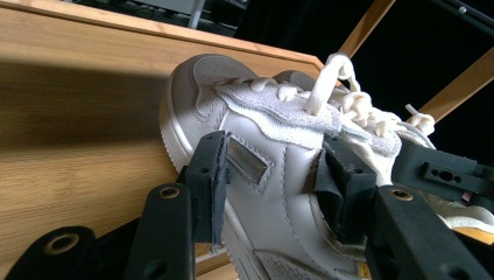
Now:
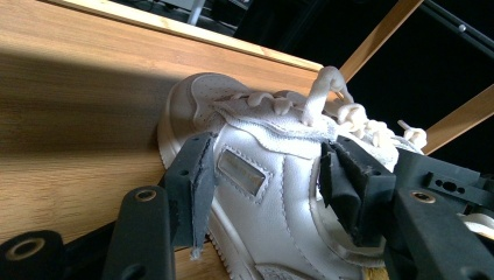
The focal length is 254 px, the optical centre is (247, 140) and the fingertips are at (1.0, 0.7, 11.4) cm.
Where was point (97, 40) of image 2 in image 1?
[99, 47]
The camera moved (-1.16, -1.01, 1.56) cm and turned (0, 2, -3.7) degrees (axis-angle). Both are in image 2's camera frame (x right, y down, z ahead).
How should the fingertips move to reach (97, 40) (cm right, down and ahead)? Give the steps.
In image 1: (99, 47)
Lens distortion: small
Without the rotation = (99, 47) rotated by (0, -2, 3.7) degrees = (93, 35)
Shift in y = 35 - 40 = -5 px, too small to triangulate
Estimated depth ≈ 17.7 cm
Right of the camera ≈ -10.6 cm
Down from the camera ≈ -7.0 cm
Offset = (right, down, depth) - fingertips = (-10.6, -7.0, 17.7) - (1.0, 0.7, 11.4) = (-11.6, -7.7, 6.3) cm
Is that point where the fingertips would close? no
